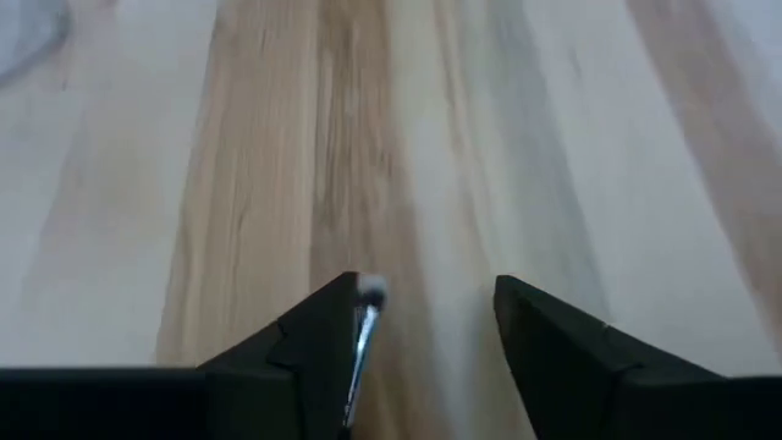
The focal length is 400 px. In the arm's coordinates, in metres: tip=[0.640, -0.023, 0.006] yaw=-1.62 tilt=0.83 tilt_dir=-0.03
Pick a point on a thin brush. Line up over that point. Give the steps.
Thin brush: pixel (364, 336)
Going straight down, the gripper lands at: (428, 300)
Gap right in the image ≈ -0.018 m
Gap up in the image ≈ -0.011 m
Image right, in the arm's axes = (cos(yaw), sin(yaw)) = (cos(-1.62), sin(-1.62)) = (-0.049, -0.999)
Image up, in the arm's axes = (-sin(yaw), cos(yaw)) = (0.999, -0.049)
Move = gap right × image right + gap up × image up = -0.018 × (-0.049, -0.999) + (-0.011) × (0.999, -0.049) = (-0.010, 0.019) m
New position = tip + move = (0.640, -0.023) + (-0.010, 0.019) = (0.630, -0.004) m
Distance to move = √((-0.010)² + 0.019²) = 0.021 m
Lined up before the move (within 0.02 m)? 0.021 ≥ 0.02, so no
